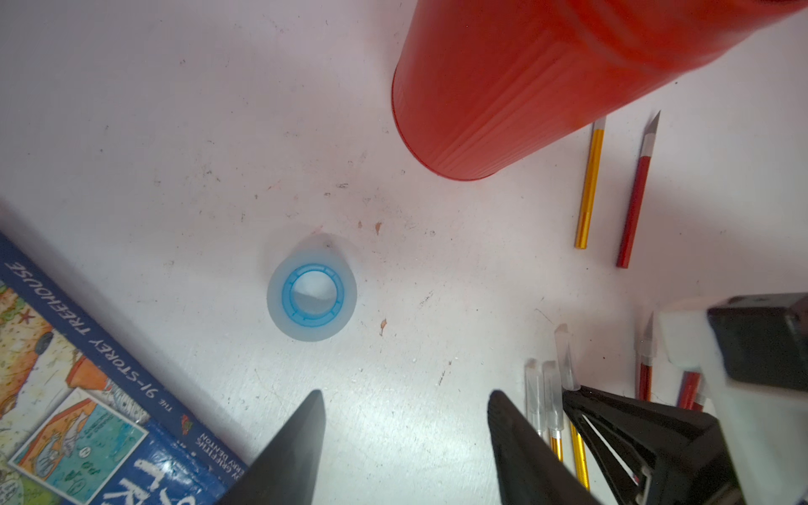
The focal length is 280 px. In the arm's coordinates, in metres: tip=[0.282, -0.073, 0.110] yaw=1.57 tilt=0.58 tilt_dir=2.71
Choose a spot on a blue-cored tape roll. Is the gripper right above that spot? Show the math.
Blue-cored tape roll: at (312, 297)
Where the gripper would land: (367, 337)
Offset right in the image: about -0.035 m
Offset up in the image: about 0.026 m
Image right, in the arm's axes = (cos(yaw), sin(yaw)) = (cos(1.57), sin(1.57)) = (0.001, 1.000)
Image up, in the arm's axes = (-sin(yaw), cos(yaw)) = (-1.000, 0.001)
Move = offset right * image right + offset up * image up = -0.035 * (0.001, 1.000) + 0.026 * (-1.000, 0.001) = (-0.026, -0.035) m
Goal = tip + move = (0.282, -0.073) + (-0.026, -0.035) = (0.256, -0.108) m
Length of the move = sqrt((-0.026)^2 + (-0.035)^2) = 0.044 m
Lined up (within 0.02 m)? 0.044 >= 0.02, so no
